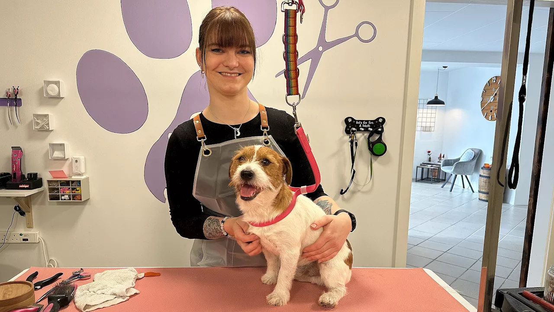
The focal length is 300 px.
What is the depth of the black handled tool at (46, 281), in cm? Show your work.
Edges: (34, 287), (63, 274)
Physical span across the view ~ 12.0 cm
Apparent span = sqrt((63 - 34)**2 + (287 - 274)**2) = 32 px
Depth = focal length * physical span / apparent span = 300 * 12.0 / 32 = 112.5 cm
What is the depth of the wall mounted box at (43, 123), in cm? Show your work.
Edges: (32, 122), (53, 122)
Physical span across the view ~ 12.5 cm
Apparent span = 53 - 32 = 21 px
Depth = focal length * physical span / apparent span = 300 * 12.5 / 21 = 178.6 cm
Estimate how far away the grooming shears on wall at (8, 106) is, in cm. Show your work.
Edges: (9, 88), (10, 123)
Physical span across the view ~ 20.8 cm
Apparent span = sqrt((10 - 9)**2 + (123 - 88)**2) = 35 px
Depth = focal length * physical span / apparent span = 300 * 20.8 / 35 = 178.3 cm
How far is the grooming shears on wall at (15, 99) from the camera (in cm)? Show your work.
Edges: (16, 87), (18, 123)
Physical span across the view ~ 22.0 cm
Apparent span = sqrt((18 - 16)**2 + (123 - 87)**2) = 36 px
Depth = focal length * physical span / apparent span = 300 * 22.0 / 36 = 183.3 cm
